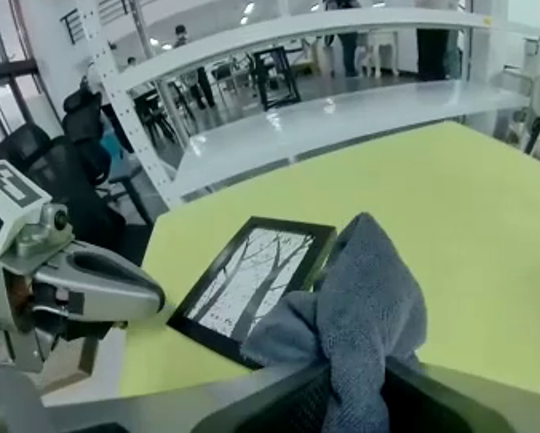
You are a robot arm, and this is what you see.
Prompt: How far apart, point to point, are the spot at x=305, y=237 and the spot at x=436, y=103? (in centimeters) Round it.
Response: 113cm

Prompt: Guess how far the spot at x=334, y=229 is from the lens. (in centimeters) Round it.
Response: 26cm

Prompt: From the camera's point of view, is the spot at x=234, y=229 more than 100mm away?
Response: Yes

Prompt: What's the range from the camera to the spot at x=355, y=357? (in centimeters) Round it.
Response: 8cm

